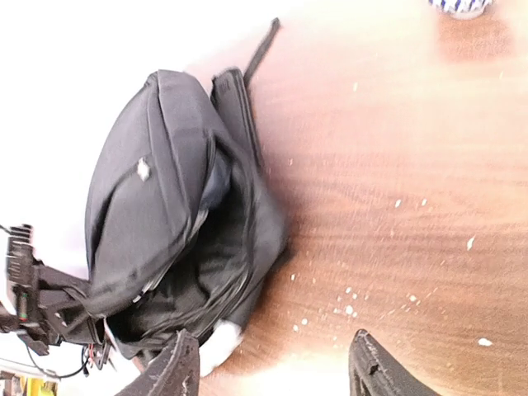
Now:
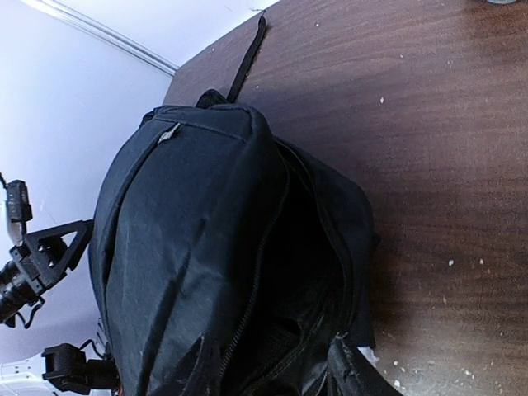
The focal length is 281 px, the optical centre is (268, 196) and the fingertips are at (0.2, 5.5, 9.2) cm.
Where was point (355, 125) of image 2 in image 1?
[330, 104]
